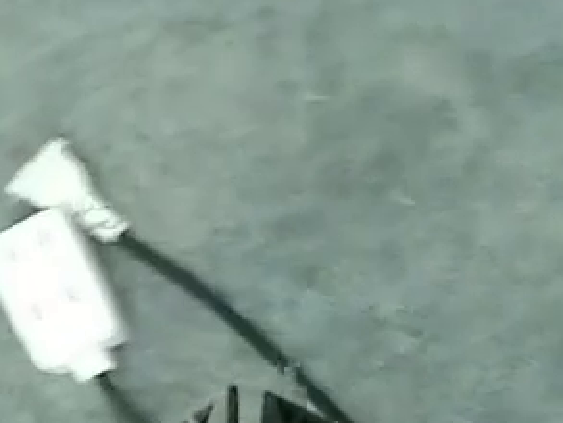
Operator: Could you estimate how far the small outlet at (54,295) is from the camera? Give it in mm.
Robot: 285
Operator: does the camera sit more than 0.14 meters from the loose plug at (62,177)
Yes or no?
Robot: yes
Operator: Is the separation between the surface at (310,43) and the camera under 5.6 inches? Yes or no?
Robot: no
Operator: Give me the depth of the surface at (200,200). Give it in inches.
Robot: 12.2
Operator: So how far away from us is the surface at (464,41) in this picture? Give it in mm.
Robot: 319
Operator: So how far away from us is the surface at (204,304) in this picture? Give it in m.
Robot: 0.301
